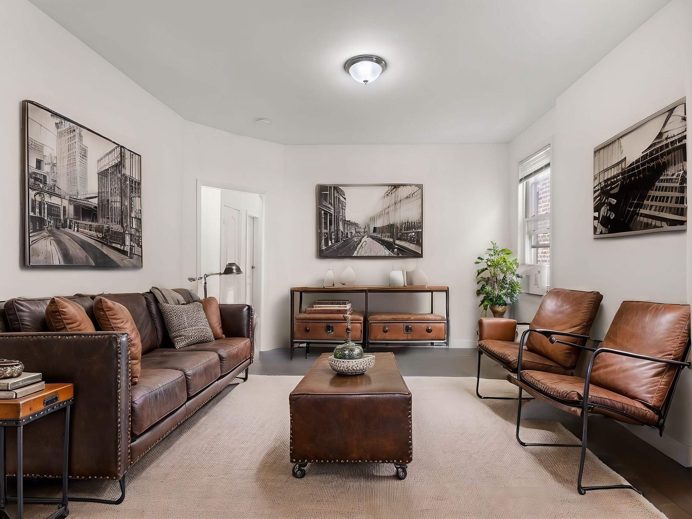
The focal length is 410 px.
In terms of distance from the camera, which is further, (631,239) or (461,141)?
(461,141)

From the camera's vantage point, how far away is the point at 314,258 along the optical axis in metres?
5.33

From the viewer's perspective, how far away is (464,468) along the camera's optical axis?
212 cm

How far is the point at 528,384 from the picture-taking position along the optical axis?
7.85 feet

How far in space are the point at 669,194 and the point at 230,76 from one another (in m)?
3.21

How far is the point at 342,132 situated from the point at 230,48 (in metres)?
2.05

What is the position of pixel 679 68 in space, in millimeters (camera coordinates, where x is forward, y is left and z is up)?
(2210, -1857, 1062)

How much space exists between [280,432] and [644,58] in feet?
10.8

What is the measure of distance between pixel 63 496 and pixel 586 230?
142 inches

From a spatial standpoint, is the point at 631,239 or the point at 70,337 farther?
the point at 631,239

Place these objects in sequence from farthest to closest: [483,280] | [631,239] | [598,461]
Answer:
[483,280] → [631,239] → [598,461]

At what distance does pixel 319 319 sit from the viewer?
15.3 ft

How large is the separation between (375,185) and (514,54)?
8.36 feet

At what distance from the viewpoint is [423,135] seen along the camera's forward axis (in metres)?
4.90

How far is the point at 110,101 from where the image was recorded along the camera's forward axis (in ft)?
10.4

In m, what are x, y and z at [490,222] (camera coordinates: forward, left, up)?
(5.19, -1.87, 0.48)

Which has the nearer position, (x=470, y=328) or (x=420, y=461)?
(x=420, y=461)

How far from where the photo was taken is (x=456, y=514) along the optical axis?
5.68ft

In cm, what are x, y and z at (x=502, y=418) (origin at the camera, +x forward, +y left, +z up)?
(282, -109, -111)

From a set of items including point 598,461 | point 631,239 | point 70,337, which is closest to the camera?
point 70,337

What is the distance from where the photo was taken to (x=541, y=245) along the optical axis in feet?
14.4

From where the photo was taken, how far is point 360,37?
9.11 ft

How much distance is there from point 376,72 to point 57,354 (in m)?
2.72
